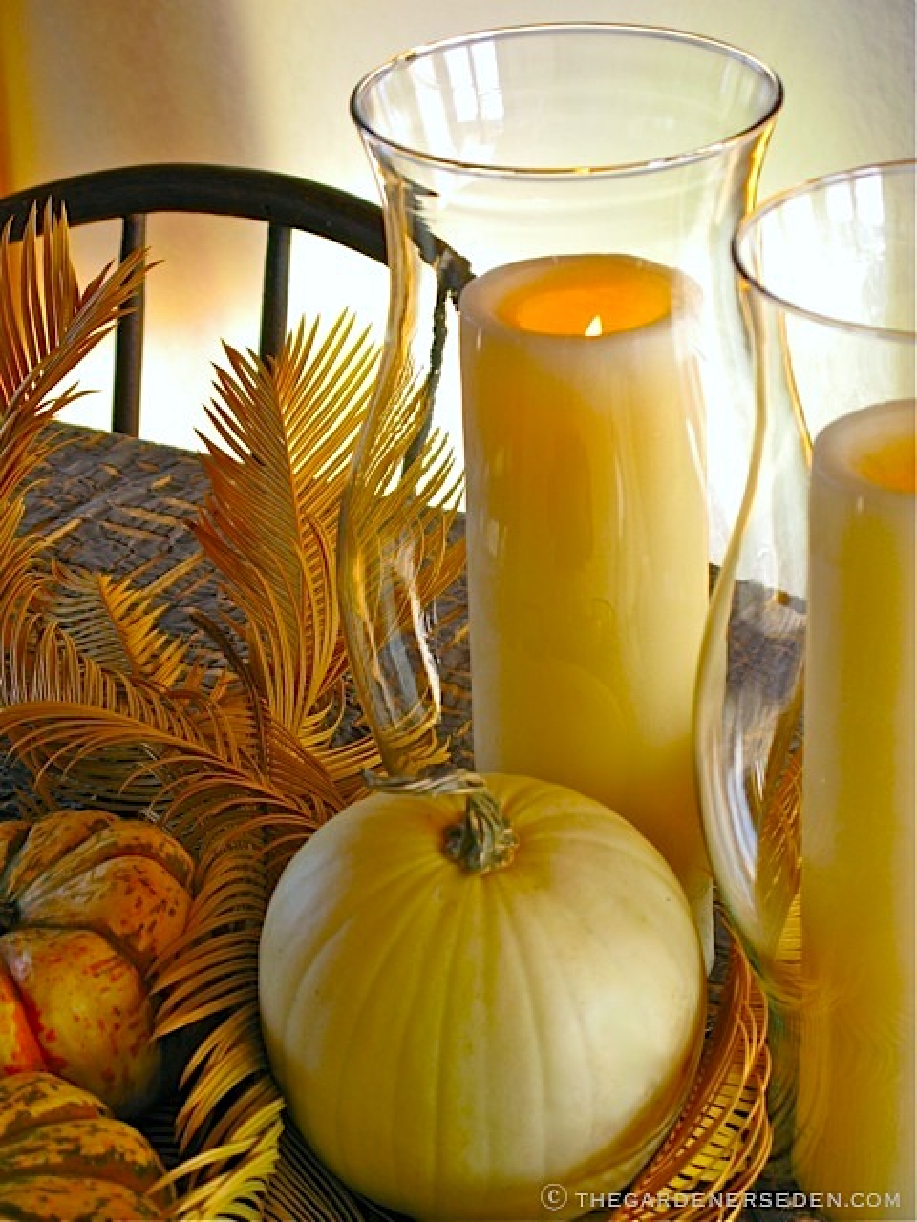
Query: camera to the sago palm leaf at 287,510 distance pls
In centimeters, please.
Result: 109.9 cm
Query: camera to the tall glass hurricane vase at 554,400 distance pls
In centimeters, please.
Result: 85.0 cm
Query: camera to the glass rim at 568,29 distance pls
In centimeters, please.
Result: 92.8 cm
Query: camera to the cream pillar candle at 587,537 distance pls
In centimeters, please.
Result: 86.7 cm
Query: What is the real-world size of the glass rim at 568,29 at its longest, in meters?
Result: 0.148 m
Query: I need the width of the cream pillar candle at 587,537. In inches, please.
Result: 3.0 in
